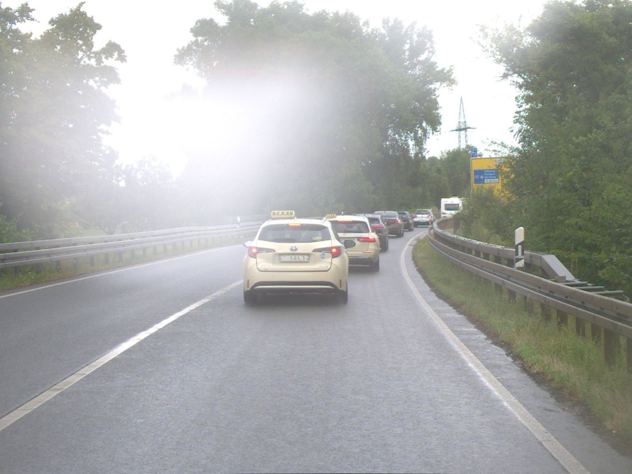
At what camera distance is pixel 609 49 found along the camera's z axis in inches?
1281

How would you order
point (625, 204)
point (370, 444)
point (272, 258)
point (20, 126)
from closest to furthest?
point (370, 444) < point (625, 204) < point (272, 258) < point (20, 126)

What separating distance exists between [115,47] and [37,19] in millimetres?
3109

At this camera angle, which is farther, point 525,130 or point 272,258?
point 525,130

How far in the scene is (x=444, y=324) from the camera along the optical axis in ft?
60.7

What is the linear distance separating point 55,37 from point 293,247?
27.0 metres

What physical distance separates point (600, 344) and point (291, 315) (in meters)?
6.47

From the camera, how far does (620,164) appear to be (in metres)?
22.1

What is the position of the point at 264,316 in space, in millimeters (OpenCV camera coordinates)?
(-764, 1170, 20182)

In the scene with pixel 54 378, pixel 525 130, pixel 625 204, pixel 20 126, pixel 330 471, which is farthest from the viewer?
pixel 20 126

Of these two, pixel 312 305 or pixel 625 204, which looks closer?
pixel 625 204

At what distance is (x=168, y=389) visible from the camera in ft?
38.8

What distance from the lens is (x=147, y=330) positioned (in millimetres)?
17501

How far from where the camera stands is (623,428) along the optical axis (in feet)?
30.7

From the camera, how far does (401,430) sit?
31.3 feet

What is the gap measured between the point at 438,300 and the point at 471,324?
5668 mm

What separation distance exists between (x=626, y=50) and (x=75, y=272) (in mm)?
15004

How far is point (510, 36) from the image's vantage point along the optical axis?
1610 inches

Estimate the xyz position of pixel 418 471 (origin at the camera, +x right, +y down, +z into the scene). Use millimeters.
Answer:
(614, 1399, 8131)

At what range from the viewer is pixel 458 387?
1177 cm

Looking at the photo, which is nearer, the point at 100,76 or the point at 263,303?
the point at 263,303

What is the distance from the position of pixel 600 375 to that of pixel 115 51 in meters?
35.4

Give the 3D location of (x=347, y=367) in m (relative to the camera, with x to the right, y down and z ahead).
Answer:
(0.31, 1.29, 13.44)
